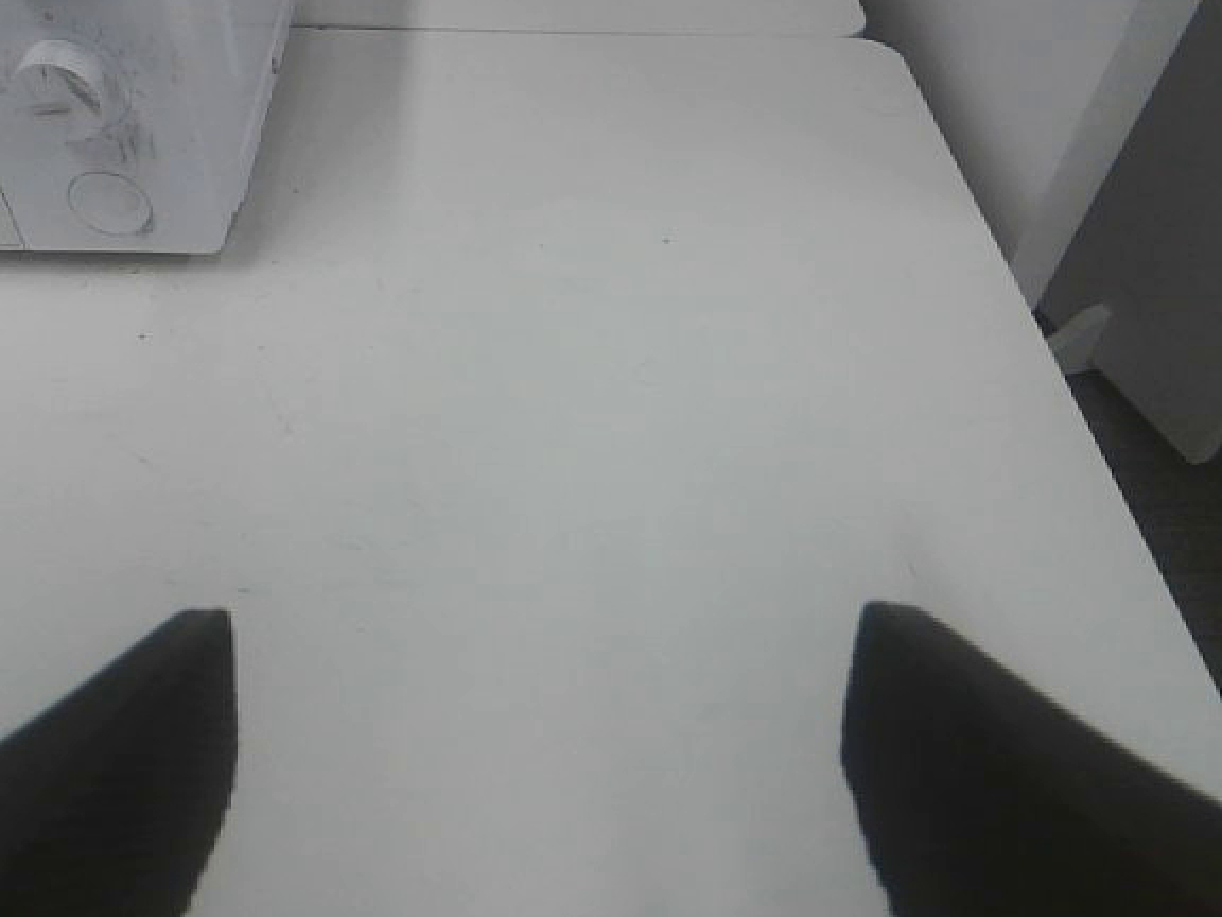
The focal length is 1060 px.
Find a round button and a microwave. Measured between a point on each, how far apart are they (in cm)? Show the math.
Round button: at (107, 202), depth ≈ 48.8 cm
Microwave: at (68, 88), depth ≈ 42.6 cm
Offset in the image plane ≈ 3.5 cm
Depth offset = 48.8 − 42.6 = 6.2 cm
Distance = √(offset in the image plane² + depth offset²) = √(3.5² + 6.2²) = 7.1 cm
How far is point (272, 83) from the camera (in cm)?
61.0
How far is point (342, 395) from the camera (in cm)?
47.7
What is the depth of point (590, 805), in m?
0.358
